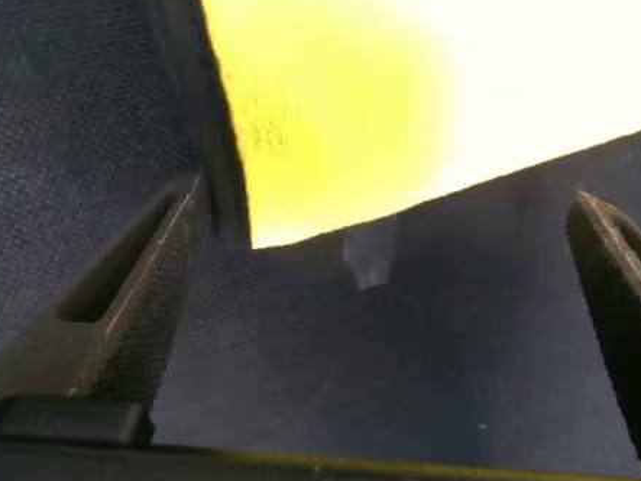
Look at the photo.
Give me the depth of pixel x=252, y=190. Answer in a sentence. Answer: It's roughly 129 mm from the lens.
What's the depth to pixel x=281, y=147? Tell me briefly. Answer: 128 mm or so.
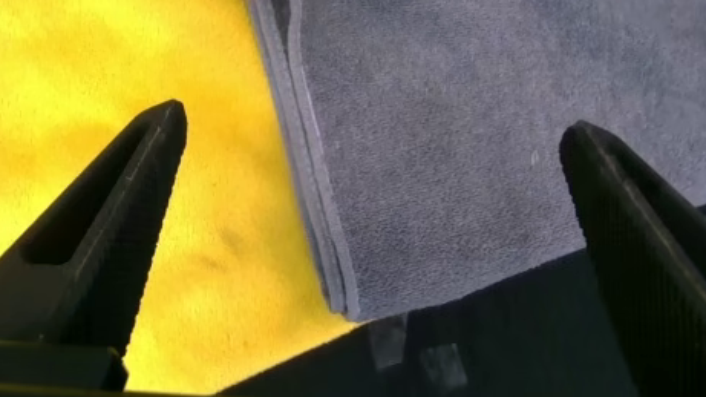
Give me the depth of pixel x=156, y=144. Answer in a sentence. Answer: It's roughly 101 mm from the lens.
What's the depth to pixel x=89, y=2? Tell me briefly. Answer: 198 mm or so.
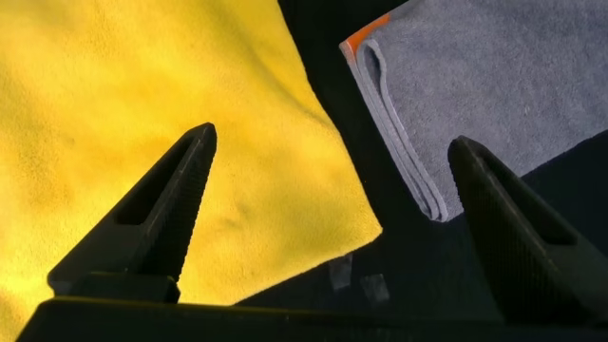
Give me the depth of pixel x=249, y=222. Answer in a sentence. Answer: It's roughly 231 mm from the lens.
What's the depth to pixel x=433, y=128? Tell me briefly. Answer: 252 mm or so.
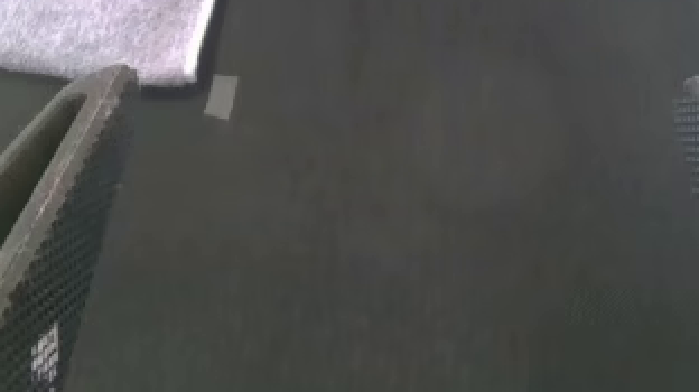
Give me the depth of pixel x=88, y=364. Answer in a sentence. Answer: It's roughly 303 mm from the lens.
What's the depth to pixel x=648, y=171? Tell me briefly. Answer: 367 mm or so.
